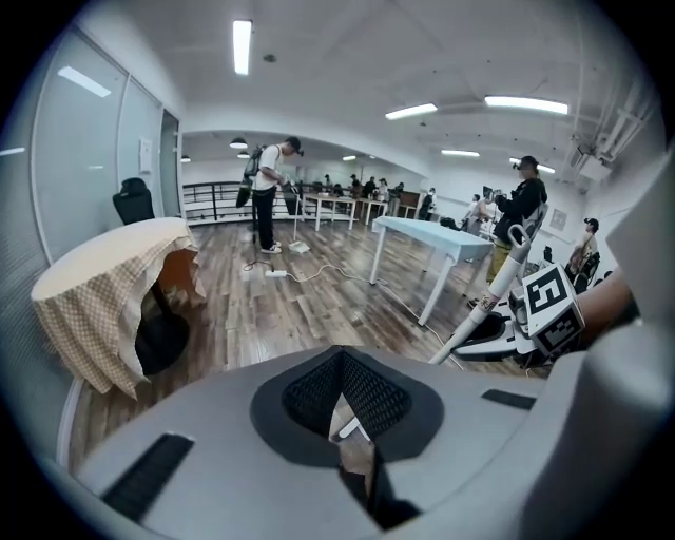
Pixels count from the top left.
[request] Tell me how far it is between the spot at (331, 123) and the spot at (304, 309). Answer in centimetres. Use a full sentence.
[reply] The distance separating the spot at (331, 123) and the spot at (304, 309) is roughly 439.3 centimetres.
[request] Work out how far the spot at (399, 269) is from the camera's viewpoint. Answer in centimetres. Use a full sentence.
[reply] The distance from the camera to the spot at (399, 269) is 223.0 centimetres.
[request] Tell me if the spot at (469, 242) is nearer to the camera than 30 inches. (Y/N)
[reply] N
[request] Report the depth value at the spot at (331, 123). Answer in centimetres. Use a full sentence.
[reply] The distance between the lens and the spot at (331, 123) is 317.8 centimetres.
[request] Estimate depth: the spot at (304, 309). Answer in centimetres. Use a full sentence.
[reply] The distance from the camera to the spot at (304, 309) is 129.2 centimetres.
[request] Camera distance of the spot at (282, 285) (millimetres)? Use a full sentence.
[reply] The distance between the lens and the spot at (282, 285) is 1550 millimetres.
